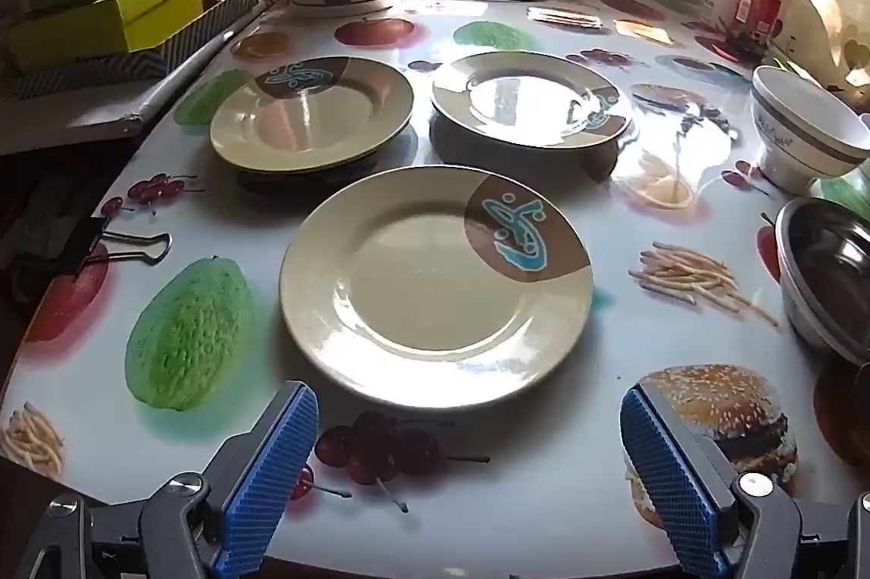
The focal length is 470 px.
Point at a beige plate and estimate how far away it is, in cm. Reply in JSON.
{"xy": [436, 288], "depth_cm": 22.4}
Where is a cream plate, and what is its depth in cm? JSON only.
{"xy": [521, 99], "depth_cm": 33.6}
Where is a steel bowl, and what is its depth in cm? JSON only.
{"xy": [851, 299], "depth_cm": 23.0}
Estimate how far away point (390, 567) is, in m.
0.14
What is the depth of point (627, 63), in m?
0.42
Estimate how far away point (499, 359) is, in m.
0.20
